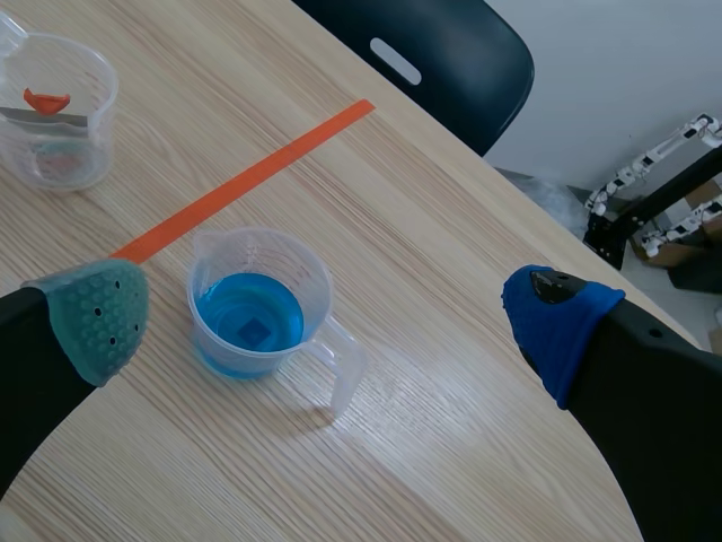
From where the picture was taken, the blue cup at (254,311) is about 34.6 centimetres away.
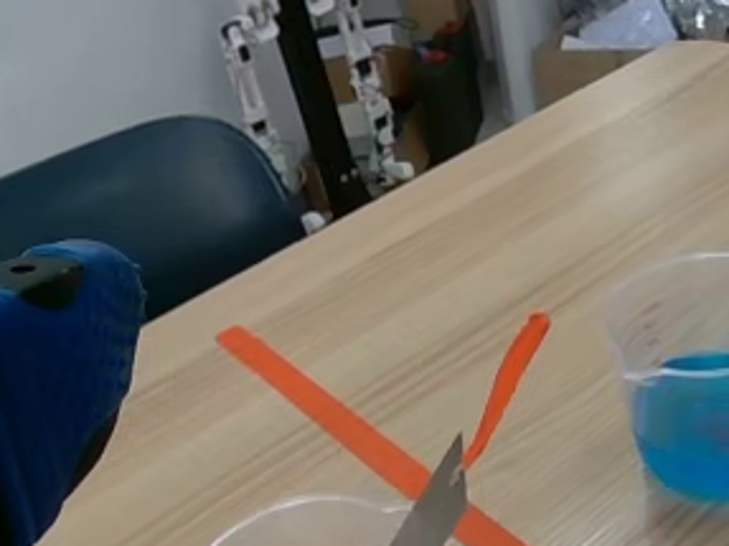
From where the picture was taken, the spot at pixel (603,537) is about 44.6 centimetres away.
